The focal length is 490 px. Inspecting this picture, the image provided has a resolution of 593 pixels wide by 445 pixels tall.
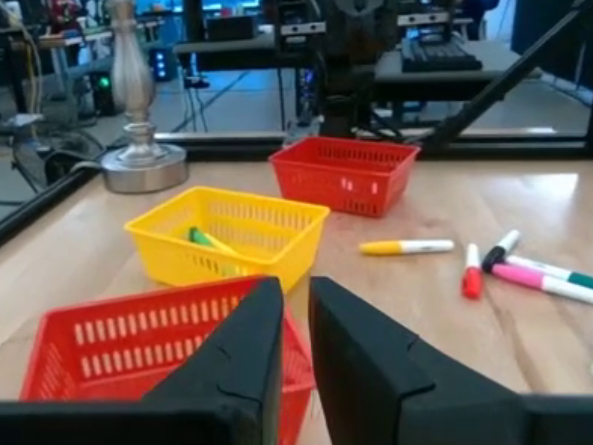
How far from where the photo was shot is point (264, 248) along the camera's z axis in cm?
49.3

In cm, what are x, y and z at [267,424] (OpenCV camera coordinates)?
(-0.4, 2.8, 6.9)

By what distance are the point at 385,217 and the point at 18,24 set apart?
388.3 cm

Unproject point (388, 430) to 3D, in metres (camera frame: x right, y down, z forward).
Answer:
(0.011, 0.026, 0.064)

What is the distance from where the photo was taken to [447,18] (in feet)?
1.728

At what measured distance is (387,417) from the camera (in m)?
0.065

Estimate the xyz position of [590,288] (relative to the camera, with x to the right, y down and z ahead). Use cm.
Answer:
(22.9, 5.2, 41.0)

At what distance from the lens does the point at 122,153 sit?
0.695 m

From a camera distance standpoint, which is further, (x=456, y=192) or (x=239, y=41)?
(x=239, y=41)

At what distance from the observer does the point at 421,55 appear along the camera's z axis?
3.737ft

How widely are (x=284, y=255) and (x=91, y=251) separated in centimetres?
24.8

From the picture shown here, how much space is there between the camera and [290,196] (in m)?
0.609

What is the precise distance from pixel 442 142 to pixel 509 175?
0.367 feet

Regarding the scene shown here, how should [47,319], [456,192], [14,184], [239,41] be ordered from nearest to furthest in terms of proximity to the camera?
1. [47,319]
2. [456,192]
3. [239,41]
4. [14,184]

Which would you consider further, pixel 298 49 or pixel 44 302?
pixel 298 49

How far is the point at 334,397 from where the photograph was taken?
0.087m

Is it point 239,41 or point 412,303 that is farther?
point 239,41

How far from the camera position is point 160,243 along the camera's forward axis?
414 mm

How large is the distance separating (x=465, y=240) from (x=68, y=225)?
452 millimetres

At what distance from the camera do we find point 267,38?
3.813ft

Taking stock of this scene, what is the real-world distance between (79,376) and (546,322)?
1.128 feet

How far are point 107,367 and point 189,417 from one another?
327 mm

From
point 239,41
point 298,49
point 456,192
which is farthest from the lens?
point 239,41
